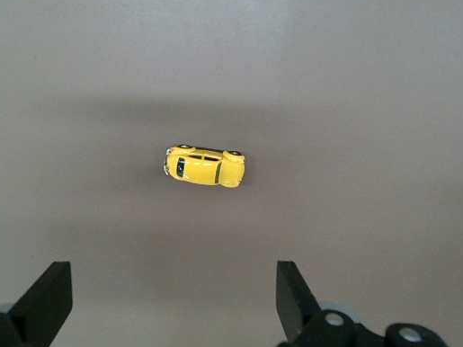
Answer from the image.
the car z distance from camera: 45 centimetres.
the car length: 11 centimetres.
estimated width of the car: 5 centimetres.
